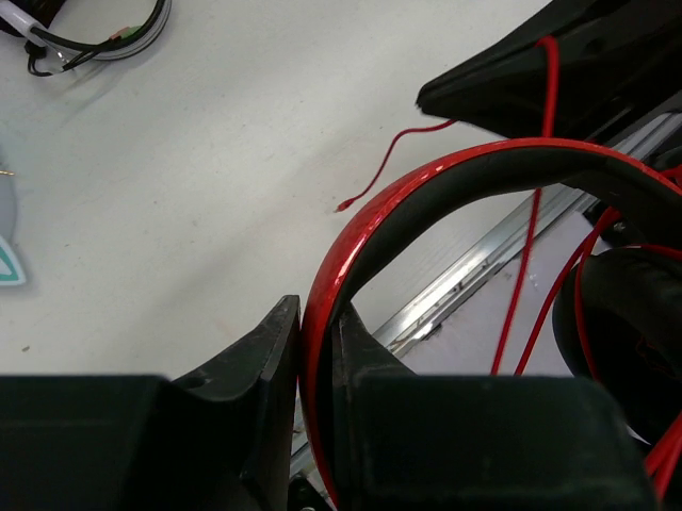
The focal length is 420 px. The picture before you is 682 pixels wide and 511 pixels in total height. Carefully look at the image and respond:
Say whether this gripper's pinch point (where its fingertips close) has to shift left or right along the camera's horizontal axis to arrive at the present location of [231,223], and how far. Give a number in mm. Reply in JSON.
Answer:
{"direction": "left", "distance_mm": 98}

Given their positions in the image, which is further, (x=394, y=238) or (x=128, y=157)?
(x=128, y=157)

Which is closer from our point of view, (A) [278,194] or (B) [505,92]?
(B) [505,92]

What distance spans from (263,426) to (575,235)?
1.565ft

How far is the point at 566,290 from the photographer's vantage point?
0.616ft

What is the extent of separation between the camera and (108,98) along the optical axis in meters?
0.427

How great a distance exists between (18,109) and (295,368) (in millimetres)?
465

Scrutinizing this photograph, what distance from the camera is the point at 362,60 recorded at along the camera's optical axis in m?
0.456

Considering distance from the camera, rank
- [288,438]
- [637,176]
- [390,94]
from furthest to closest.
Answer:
[390,94] → [637,176] → [288,438]

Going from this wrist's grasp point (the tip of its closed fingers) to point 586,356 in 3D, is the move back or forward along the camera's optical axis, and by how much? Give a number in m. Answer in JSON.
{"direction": "forward", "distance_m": 0.023}

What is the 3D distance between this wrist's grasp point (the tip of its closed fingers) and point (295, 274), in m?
0.280

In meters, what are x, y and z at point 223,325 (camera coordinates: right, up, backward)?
(-0.109, -0.065, -0.417)

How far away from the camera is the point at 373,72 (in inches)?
17.93

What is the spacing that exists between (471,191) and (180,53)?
16.42 inches

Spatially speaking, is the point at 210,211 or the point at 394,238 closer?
the point at 394,238

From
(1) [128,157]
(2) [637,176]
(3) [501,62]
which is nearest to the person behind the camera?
(2) [637,176]

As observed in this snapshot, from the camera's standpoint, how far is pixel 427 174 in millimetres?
122

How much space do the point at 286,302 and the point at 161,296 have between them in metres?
0.320

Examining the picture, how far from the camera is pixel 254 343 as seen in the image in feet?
0.322

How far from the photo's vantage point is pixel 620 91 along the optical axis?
195mm

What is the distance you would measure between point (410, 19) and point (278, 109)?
0.600ft

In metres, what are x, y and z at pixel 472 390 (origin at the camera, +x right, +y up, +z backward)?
(0.011, -0.010, -0.033)

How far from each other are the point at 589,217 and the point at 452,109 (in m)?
0.326

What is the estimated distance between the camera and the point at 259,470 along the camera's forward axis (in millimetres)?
68

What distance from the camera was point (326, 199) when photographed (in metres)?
0.438

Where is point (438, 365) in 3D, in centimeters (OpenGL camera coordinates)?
(10.9, -11.0, -43.1)

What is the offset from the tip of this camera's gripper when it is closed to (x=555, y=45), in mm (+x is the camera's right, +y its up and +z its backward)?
(106, 114, -38)
